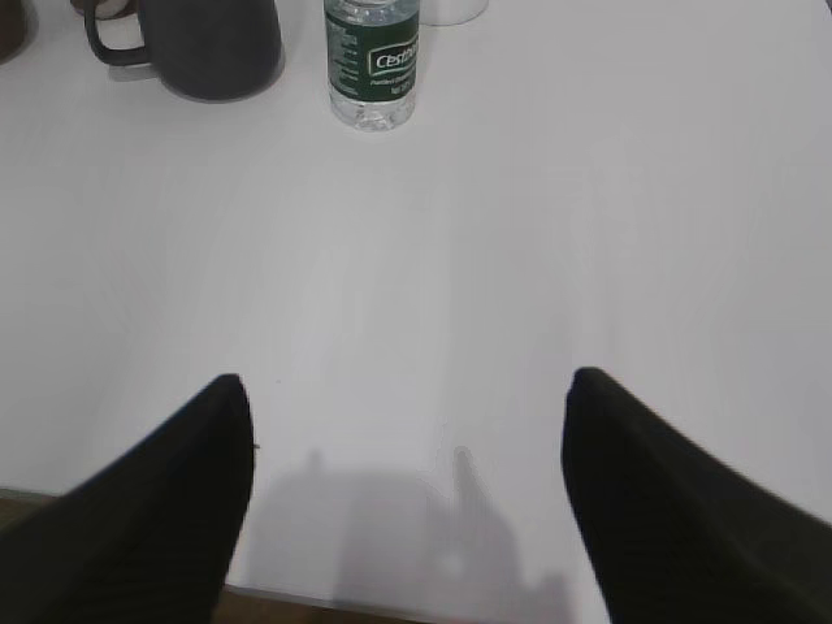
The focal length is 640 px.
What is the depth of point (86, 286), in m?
0.35
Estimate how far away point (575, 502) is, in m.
0.12
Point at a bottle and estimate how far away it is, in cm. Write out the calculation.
Pixel: (371, 33)
Endpoints: (329, 65), (415, 65)
Apparent span = 415 - 329 = 86 px
True span ≈ 5.2 cm
Distance from the camera = focal length * true span / apparent span = 640 * 5.2 / 86 = 38.7 cm
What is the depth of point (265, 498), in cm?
28.8
